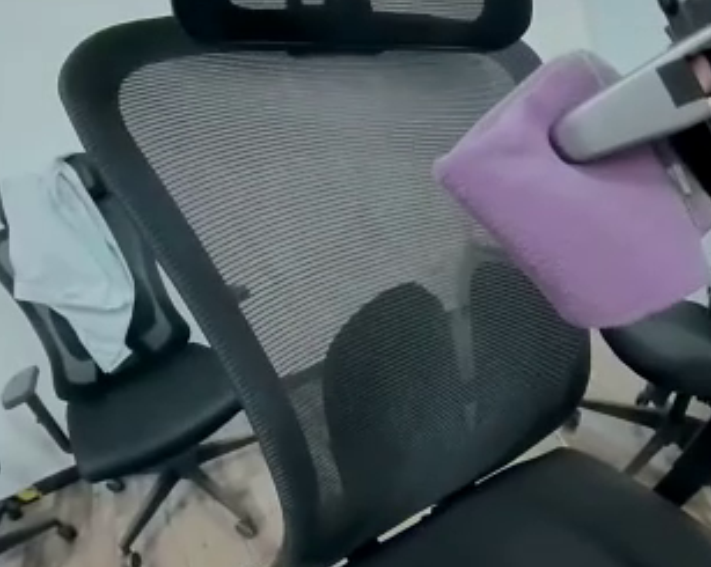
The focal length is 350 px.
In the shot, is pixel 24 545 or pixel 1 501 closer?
pixel 24 545

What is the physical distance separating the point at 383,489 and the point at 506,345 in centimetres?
19.7

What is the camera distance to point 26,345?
85.5 cm

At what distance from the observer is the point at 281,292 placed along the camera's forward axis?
26.3 cm

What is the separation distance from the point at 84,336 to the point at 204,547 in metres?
0.733

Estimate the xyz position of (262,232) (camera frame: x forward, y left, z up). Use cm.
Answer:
(26.4, 6.7, 4.0)

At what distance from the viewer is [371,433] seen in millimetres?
287

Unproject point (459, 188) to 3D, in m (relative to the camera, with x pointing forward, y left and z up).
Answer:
(0.188, -0.052, 0.048)

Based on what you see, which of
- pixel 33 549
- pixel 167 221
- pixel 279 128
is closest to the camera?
pixel 167 221

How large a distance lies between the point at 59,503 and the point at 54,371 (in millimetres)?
658

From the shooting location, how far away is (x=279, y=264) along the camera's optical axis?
26.6 cm

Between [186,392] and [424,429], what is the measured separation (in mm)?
692

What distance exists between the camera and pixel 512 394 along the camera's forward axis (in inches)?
14.94

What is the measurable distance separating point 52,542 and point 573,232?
150.6cm

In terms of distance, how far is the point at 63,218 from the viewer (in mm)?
824

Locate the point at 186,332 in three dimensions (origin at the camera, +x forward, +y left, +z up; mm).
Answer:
(1084, 559, -141)

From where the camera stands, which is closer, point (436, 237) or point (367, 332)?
point (367, 332)

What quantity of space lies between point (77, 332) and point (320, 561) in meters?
0.963

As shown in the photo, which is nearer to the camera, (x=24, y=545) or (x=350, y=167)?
(x=350, y=167)

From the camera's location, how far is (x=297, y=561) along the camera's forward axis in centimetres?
24.2

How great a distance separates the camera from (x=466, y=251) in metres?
0.356

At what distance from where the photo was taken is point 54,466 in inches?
35.98

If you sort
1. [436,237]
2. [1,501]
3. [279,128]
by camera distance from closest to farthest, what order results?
[279,128]
[436,237]
[1,501]
